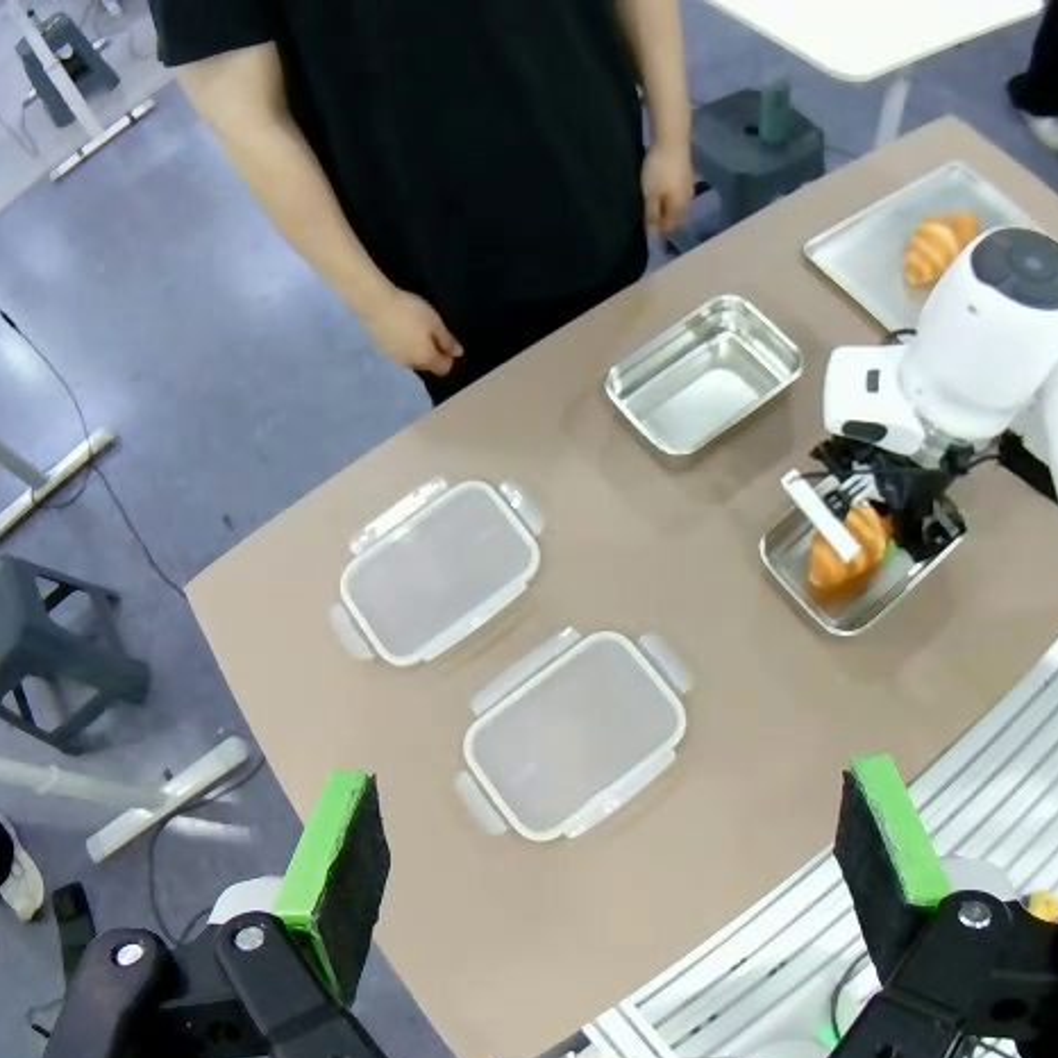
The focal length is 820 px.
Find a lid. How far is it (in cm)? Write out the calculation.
Position in the image: (448, 557)
Edge pixels: (355, 627), (524, 500)
Apparent size = sqrt((524 - 355)^2 + (627 - 500)^2) = 211 px
Real size ≈ 21.0 cm
Distance = focal length * real size / apparent size = 820 * 21.0 / 211 = 81.6 cm
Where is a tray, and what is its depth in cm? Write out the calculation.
Position in the image: (727, 362)
Edge pixels: (634, 425), (773, 326)
Apparent size = sqrt((773 - 634)^2 + (425 - 326)^2) = 171 px
Real size ≈ 18.1 cm
Distance = focal length * real size / apparent size = 820 * 18.1 / 171 = 86.8 cm
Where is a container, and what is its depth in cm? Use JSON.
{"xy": [786, 543], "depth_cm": 79.0}
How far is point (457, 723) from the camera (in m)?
0.750
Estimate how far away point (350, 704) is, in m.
0.760
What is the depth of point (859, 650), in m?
0.751
